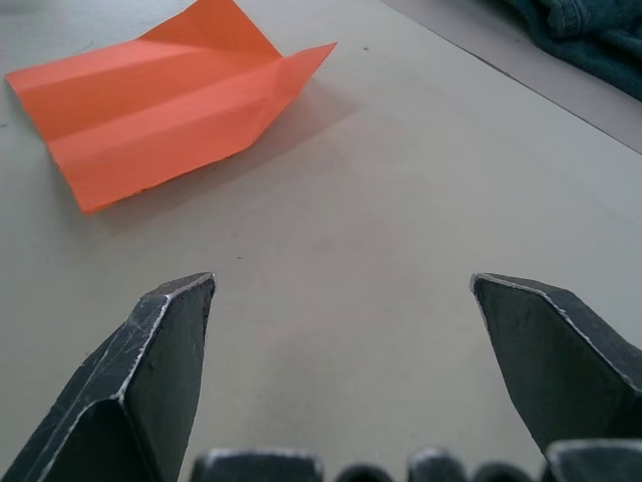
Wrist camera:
Q: What's the depth of pixel (256, 245) in this frame?
[A] 276 mm [B] 180 mm
A: [B]
Q: depth from camera for pixel (482, 298)
[A] 101 mm [B] 11 mm [C] 22 mm [D] 48 mm
A: [A]
Q: Distance of pixel (542, 103) from camera < 180 mm?
[A] Yes [B] No
A: [B]
Q: what is distance of pixel (531, 347) to the camera
[A] 78 mm [B] 46 mm
A: [A]
Q: Is pixel (557, 311) nearer to the point the photo was taken from than pixel (495, 345)?
[A] No [B] Yes
A: [B]
Q: Tell me the distance from the viewpoint to pixel (599, 22).
[A] 3299 mm [B] 330 mm [C] 712 mm [D] 1532 mm
A: [B]
Q: For the log: distance between pixel (557, 311) and pixel (495, 345)?
[A] 28 mm [B] 16 mm
A: [A]
